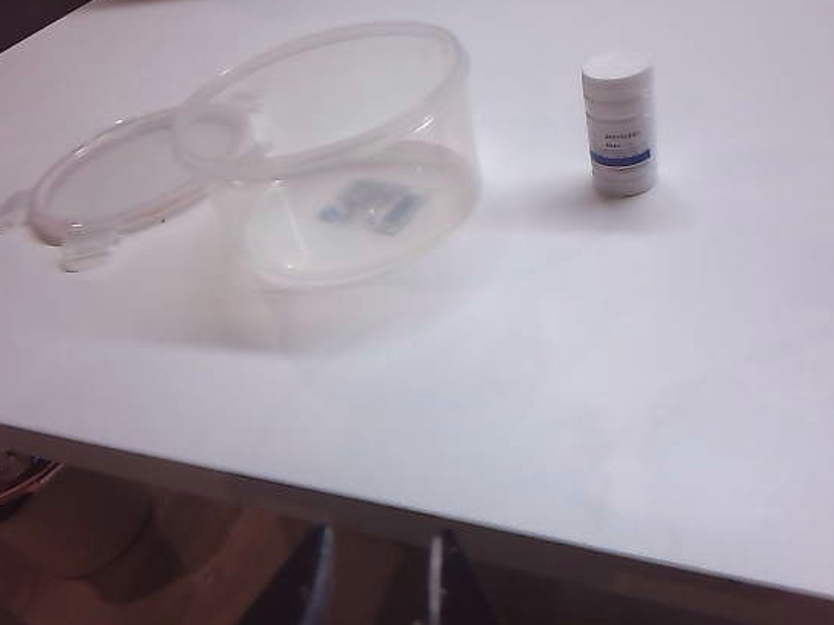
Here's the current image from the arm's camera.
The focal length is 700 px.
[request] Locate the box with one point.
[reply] (345, 154)
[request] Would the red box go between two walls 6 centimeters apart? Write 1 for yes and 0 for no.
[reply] No red box visible
